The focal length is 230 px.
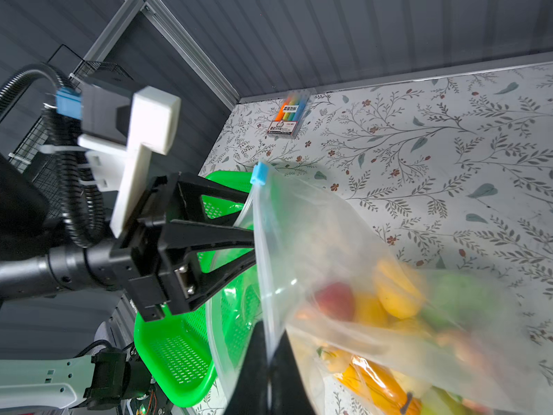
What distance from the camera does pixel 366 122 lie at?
482 millimetres

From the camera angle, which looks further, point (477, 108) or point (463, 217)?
point (477, 108)

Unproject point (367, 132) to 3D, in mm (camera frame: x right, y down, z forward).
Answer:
(182, -141, 470)

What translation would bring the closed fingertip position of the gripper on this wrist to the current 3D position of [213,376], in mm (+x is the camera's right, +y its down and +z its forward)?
(-86, 176, 239)

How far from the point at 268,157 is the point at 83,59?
499 mm

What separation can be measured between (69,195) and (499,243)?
0.44 m

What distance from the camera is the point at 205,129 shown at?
0.83 metres

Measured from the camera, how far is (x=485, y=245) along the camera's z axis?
30.3 cm

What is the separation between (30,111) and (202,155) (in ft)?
1.43

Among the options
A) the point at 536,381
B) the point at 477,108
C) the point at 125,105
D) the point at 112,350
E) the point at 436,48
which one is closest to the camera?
the point at 125,105

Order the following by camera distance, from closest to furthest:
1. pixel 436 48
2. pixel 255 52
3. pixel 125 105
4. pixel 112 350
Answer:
pixel 125 105 < pixel 436 48 < pixel 112 350 < pixel 255 52

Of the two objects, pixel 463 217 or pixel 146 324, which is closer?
pixel 463 217

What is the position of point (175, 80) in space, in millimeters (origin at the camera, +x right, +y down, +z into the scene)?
(-320, -377, 724)

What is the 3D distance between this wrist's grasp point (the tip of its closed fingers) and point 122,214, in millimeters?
123

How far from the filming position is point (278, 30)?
548 millimetres

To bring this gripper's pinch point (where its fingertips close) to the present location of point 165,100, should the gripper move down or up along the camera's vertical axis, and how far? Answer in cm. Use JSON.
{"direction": "up", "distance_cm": 10.5}

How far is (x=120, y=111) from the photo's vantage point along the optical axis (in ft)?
0.41

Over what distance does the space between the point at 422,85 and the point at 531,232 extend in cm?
29.3

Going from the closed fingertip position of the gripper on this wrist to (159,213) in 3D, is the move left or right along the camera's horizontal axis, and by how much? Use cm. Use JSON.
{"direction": "left", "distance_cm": 8.0}

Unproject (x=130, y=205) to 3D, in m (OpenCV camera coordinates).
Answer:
(-0.101, -0.002, 0.159)

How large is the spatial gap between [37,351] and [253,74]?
3.130 feet

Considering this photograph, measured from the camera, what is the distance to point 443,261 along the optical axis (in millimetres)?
319

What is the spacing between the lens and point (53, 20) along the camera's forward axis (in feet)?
1.66

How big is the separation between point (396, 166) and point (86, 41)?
0.76 metres

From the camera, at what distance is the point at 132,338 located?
2.058 feet

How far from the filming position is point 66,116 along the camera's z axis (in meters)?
0.13

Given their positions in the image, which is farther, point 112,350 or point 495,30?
point 112,350
